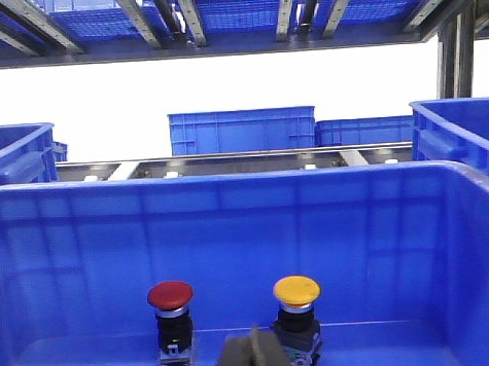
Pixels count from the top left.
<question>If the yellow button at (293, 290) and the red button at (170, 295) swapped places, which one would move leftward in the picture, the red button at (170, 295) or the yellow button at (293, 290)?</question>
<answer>The yellow button</answer>
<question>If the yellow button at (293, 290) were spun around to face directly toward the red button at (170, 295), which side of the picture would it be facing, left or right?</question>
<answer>Left</answer>
